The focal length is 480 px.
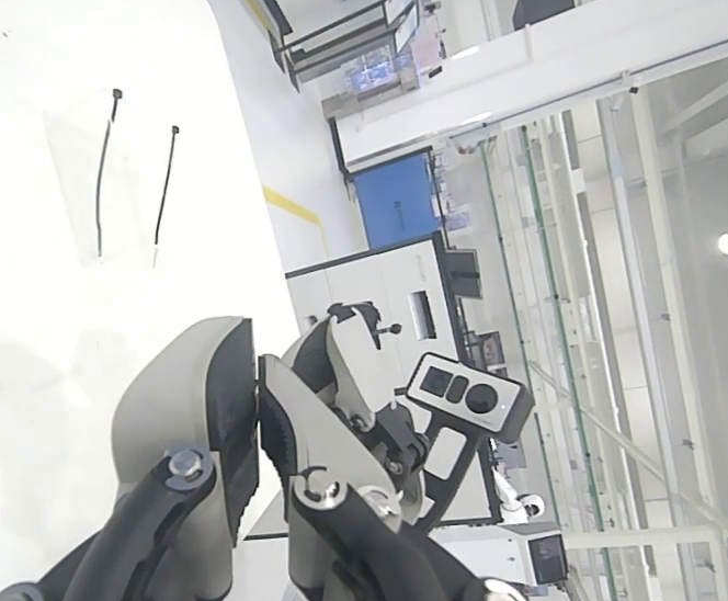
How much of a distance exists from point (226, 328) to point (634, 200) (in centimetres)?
445.5

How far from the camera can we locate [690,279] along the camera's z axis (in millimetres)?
4194

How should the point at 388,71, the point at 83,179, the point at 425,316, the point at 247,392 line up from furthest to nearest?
the point at 388,71 > the point at 425,316 > the point at 83,179 > the point at 247,392

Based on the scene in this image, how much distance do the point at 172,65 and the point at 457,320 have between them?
2.524ft

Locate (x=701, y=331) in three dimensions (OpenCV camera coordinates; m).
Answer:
(2.326, 0.261, 4.217)

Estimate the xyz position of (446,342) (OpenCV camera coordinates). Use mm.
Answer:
(152, 93, 1065)

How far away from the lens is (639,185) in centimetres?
405.8

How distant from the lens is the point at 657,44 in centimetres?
299.9

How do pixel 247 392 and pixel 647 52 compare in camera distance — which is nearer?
pixel 247 392

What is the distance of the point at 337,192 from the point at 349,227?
0.746 feet

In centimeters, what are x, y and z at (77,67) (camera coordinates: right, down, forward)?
(-18.8, -15.2, 29.5)

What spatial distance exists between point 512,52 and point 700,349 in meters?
2.610

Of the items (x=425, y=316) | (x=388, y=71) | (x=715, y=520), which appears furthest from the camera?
(x=715, y=520)

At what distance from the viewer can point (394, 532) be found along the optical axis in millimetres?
82

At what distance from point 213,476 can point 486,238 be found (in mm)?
4500

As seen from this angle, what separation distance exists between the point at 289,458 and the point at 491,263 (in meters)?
4.496

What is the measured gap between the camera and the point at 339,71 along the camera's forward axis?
3040mm

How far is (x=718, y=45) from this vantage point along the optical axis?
298.9 cm

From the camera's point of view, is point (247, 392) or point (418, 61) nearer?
point (247, 392)

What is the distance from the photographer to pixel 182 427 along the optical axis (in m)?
0.091

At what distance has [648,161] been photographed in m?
3.926

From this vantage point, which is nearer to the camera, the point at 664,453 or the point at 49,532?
the point at 49,532

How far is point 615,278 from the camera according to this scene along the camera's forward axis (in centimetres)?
436.6
